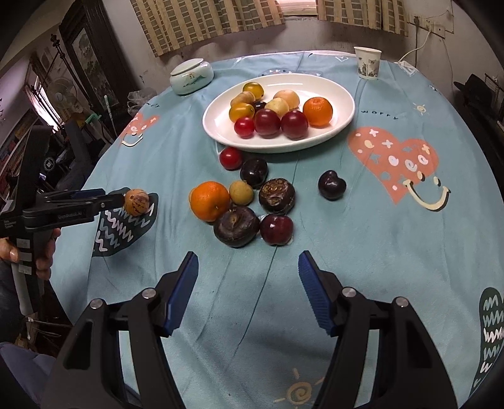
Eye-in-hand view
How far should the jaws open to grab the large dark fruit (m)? Around 0.044 meters, I'd say.
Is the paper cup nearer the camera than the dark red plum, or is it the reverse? Should be the dark red plum.
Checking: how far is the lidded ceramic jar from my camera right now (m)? It's about 0.432 meters away.
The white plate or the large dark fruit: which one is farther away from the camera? The white plate is further.
